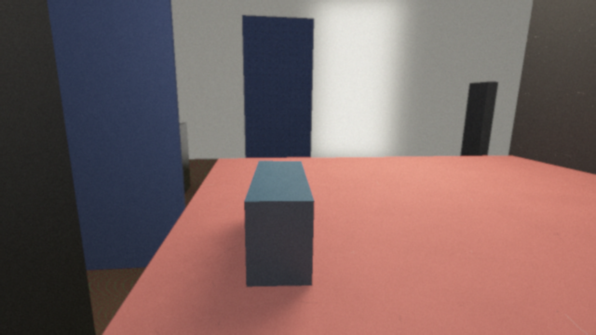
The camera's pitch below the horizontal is 12 degrees.
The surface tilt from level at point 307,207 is 90 degrees.
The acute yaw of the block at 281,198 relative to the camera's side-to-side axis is 87 degrees.
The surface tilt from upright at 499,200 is 90 degrees.
